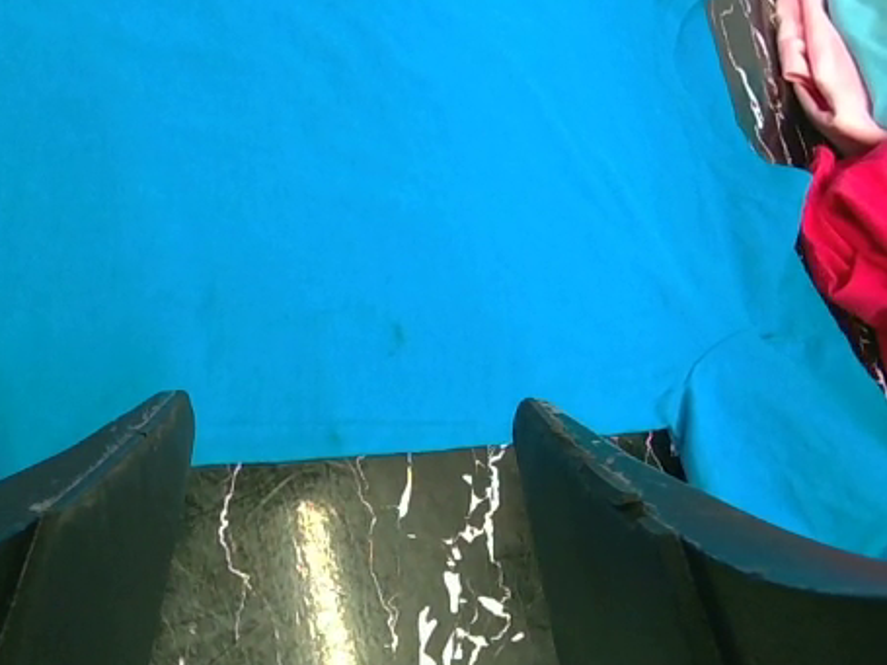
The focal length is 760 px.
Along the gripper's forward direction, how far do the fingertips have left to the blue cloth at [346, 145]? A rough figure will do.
0.17 meters

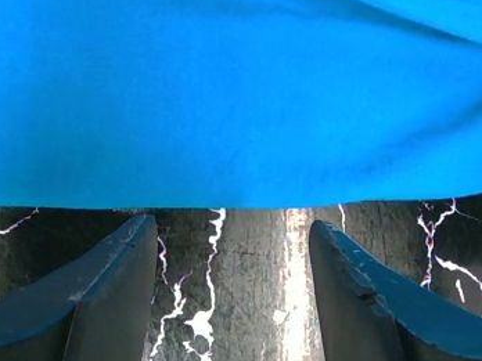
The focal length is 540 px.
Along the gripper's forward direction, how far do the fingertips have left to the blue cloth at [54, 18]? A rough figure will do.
0.06 meters

